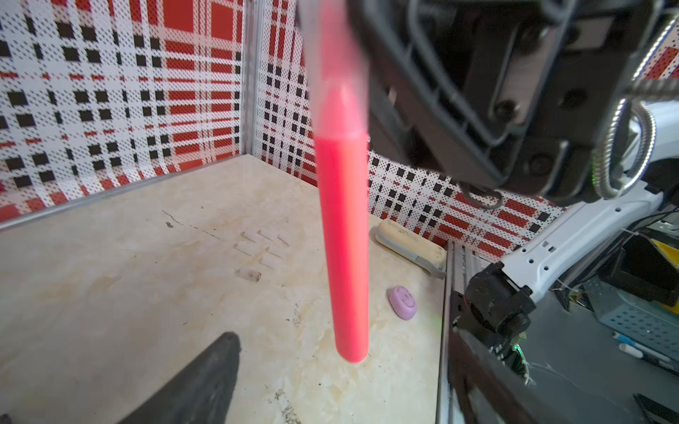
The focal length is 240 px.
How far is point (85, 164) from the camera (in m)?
0.493
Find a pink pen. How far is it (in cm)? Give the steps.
Location: (347, 202)
Edges: (318, 182), (367, 177)
Size in the image = sqrt((367 - 318)^2 + (182 - 177)^2) = 49 px
Real size: about 1.4 cm
Depth = focal length * real size / size in the image = 240 * 1.4 / 49 = 6.9 cm
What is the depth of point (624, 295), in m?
0.538
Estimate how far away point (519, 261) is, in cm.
35.5
